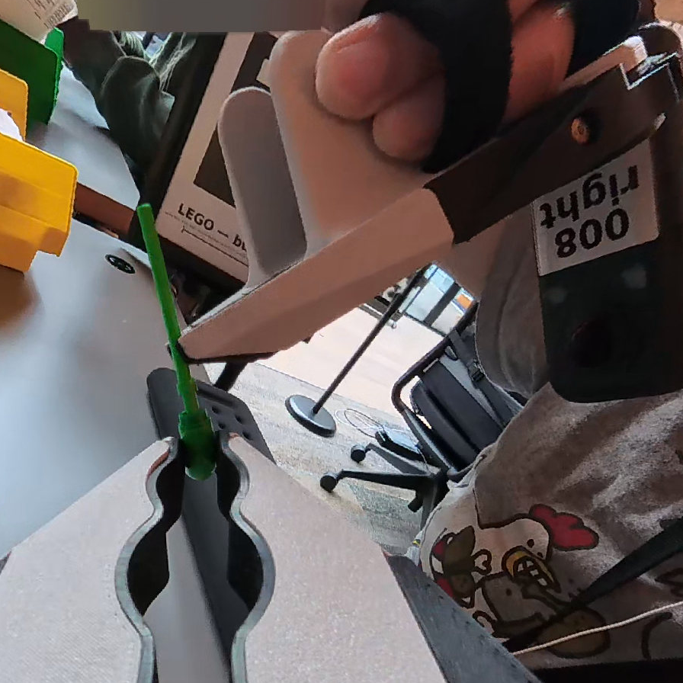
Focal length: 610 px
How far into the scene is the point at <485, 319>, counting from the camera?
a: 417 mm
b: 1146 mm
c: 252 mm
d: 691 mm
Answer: a
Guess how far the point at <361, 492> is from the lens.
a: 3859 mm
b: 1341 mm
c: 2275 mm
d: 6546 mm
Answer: c
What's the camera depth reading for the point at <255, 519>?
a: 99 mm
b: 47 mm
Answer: a
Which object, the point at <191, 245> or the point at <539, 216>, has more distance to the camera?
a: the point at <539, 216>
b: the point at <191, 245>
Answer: b
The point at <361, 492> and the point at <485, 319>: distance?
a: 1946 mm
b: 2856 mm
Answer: a
